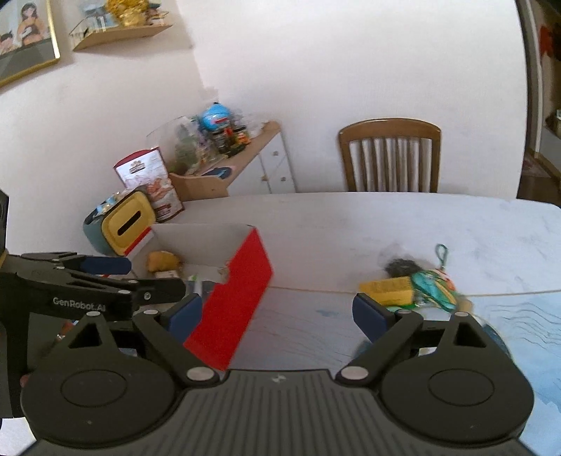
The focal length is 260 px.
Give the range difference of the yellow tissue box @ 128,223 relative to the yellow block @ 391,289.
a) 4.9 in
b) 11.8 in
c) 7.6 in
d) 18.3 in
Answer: b
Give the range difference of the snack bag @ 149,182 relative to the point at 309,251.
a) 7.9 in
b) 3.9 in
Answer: a
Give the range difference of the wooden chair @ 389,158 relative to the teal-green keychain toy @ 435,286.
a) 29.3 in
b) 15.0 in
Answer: a
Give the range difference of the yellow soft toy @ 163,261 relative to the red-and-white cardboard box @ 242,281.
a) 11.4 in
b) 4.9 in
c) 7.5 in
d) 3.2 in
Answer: b
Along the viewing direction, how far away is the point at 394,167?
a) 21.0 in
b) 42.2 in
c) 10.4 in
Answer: b
